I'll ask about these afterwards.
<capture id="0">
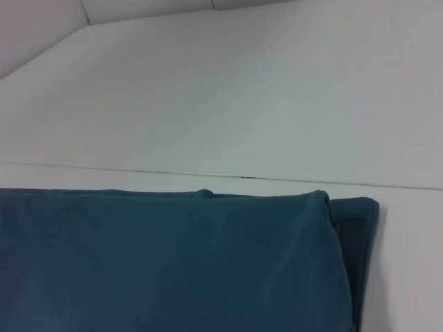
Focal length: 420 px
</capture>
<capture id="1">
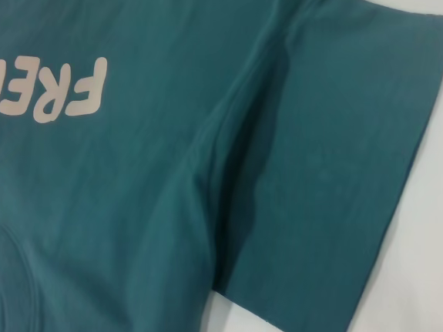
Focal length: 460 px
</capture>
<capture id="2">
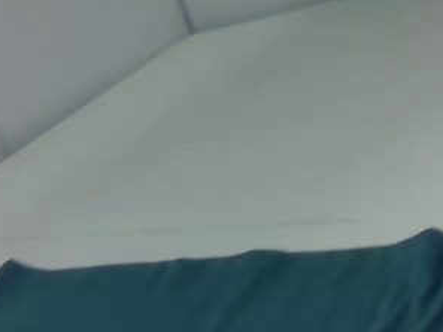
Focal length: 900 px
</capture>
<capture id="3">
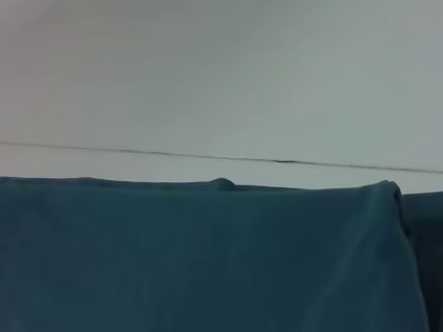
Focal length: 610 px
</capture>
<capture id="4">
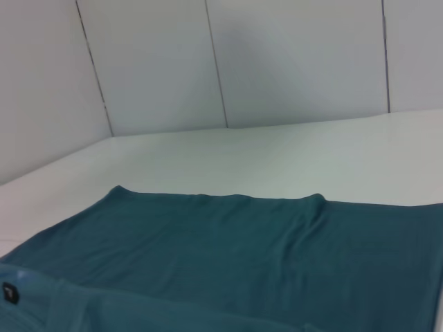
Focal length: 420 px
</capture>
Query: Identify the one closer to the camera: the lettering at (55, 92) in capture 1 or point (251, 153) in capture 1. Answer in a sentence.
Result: In the comparison between the lettering at (55, 92) in capture 1 and point (251, 153) in capture 1, the closer to the camera is point (251, 153) in capture 1.
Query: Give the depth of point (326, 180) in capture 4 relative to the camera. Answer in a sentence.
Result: From the lens, point (326, 180) in capture 4 is about 62.5 centimeters away.
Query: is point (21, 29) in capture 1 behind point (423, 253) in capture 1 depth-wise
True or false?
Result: True.
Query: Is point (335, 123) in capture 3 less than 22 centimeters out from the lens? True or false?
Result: False.
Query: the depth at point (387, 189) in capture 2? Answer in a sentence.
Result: The range from the camera to point (387, 189) in capture 2 is 61.6 centimeters.
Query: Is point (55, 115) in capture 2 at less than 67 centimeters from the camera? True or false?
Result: False.
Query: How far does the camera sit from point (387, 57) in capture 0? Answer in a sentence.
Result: The distance from the camera to point (387, 57) in capture 0 comes out to 58.3 centimeters.
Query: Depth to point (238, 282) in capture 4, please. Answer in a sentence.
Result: In camera coordinates, point (238, 282) in capture 4 has a depth of 40.8 centimeters.
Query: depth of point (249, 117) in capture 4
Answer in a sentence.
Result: The estimated depth of point (249, 117) in capture 4 from the camera is 104.3 centimeters.
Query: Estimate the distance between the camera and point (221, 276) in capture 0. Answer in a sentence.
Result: The distance from the camera to point (221, 276) in capture 0 is 33.7 centimeters.
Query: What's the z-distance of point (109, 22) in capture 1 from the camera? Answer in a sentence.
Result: From the lens, point (109, 22) in capture 1 is about 37.8 centimeters away.
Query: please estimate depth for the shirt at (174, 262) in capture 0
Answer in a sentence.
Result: The shirt at (174, 262) in capture 0 sits 36.2 centimeters from the camera.
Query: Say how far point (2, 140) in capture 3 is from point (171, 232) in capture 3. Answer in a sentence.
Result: The direct distance between point (2, 140) in capture 3 and point (171, 232) in capture 3 works out to 24.7 centimeters.
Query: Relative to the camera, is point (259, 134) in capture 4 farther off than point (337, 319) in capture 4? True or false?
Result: True.
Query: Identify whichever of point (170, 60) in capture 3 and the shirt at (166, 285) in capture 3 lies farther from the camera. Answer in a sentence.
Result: Comparing how far point (170, 60) in capture 3 and the shirt at (166, 285) in capture 3 are from the camera, the farther is point (170, 60) in capture 3.
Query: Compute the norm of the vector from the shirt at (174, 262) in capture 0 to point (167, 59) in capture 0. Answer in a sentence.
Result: Going straight from the shirt at (174, 262) in capture 0 to point (167, 59) in capture 0 covers 52.5 centimeters.
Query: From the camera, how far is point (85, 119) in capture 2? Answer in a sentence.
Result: The camera sees point (85, 119) in capture 2 at a depth of 114.2 centimeters.
